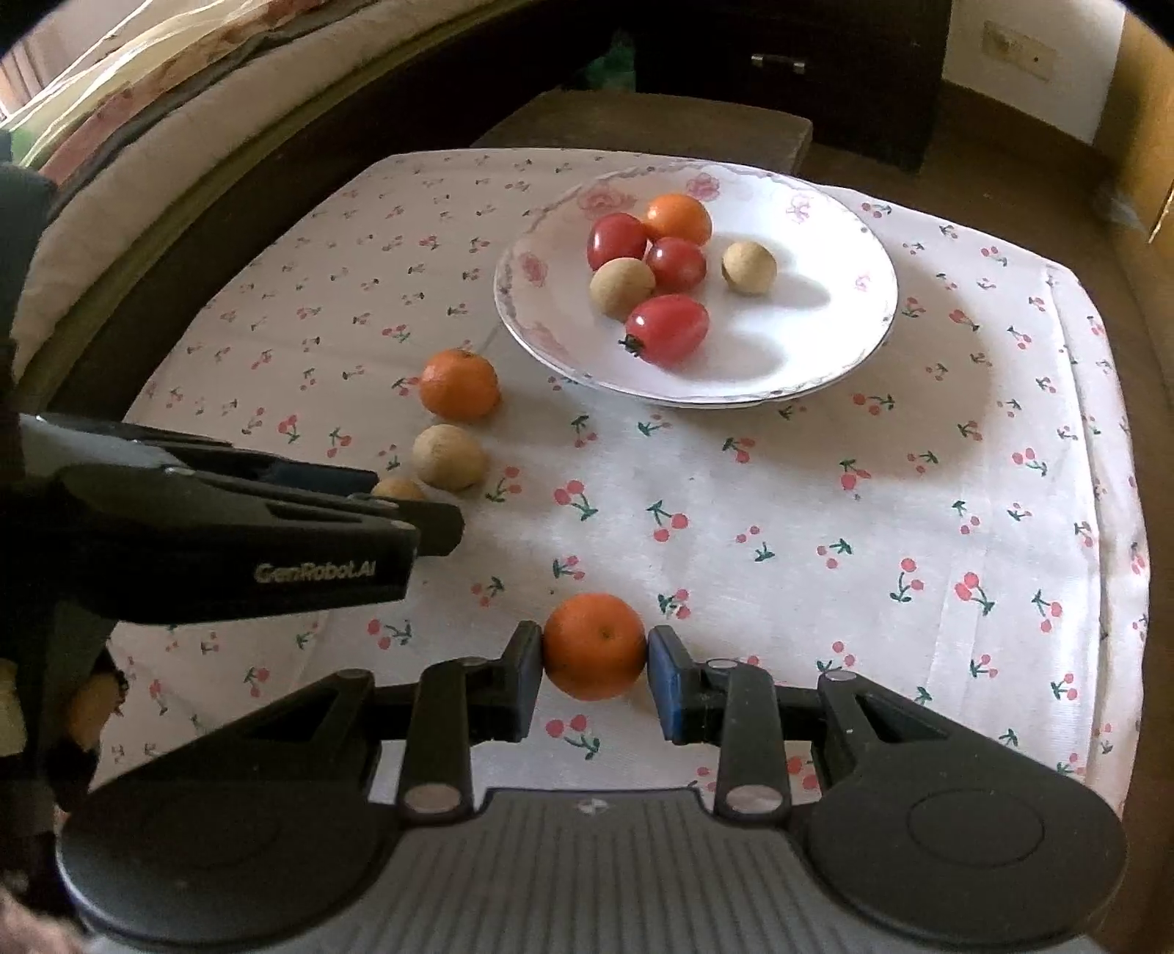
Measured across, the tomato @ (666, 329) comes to 0.031 m.
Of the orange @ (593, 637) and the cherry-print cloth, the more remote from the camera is the cherry-print cloth.
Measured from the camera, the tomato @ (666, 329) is 0.214 m away.
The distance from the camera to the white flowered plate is 0.229 m.
